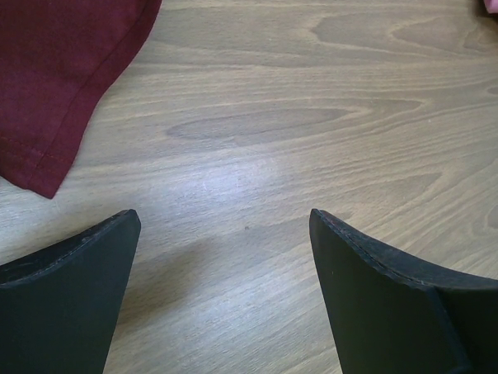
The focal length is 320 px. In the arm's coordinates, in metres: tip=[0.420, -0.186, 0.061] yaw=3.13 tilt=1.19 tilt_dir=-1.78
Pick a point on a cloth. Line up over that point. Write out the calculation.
Cloth: at (54, 40)
Where the gripper would land: (192, 226)
Error right in the picture ≈ -0.078 m
Error up in the picture ≈ 0.069 m
Picture right, in the arm's axes = (cos(yaw), sin(yaw)) = (cos(3.13), sin(3.13)) = (-1.000, 0.012)
Picture up, in the arm's axes = (-sin(yaw), cos(yaw)) = (-0.012, -1.000)
Move = error right × picture right + error up × picture up = -0.078 × (-1.000, 0.012) + 0.069 × (-0.012, -1.000) = (0.077, -0.070) m
Target = tip + move = (0.420, -0.186) + (0.077, -0.070) = (0.497, -0.256) m
Length of the move = √(0.077² + (-0.070)²) = 0.104 m
Lined up before the move (within 0.02 m)? 0.104 ≥ 0.02, so no
